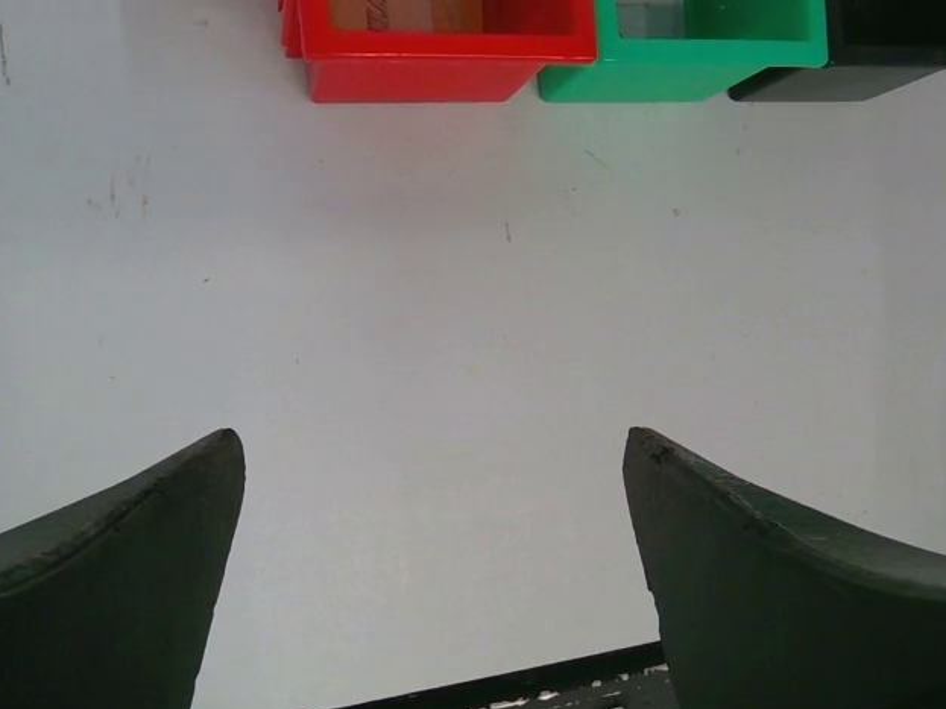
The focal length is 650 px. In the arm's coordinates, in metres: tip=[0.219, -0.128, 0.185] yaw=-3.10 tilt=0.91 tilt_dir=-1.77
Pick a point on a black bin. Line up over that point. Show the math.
Black bin: at (930, 44)
Where the gripper would land: (332, 401)
Offset right in the picture ≈ 0.323 m
Offset up in the picture ≈ 0.192 m
Picture right, in the arm's axes = (cos(yaw), sin(yaw)) = (cos(-3.10), sin(-3.10)) = (-0.999, -0.042)
Picture up, in the arm's axes = (-sin(yaw), cos(yaw)) = (0.042, -0.999)
Move = offset right × picture right + offset up × picture up = 0.323 × (-0.999, -0.042) + 0.192 × (0.042, -0.999) = (-0.315, -0.205) m
Goal = tip + move = (0.219, -0.128) + (-0.315, -0.205) = (-0.096, -0.333) m
Length of the move = √((-0.315)² + (-0.205)²) = 0.376 m
Lined up already (within 0.02 m)? 0.376 ≥ 0.02, so no
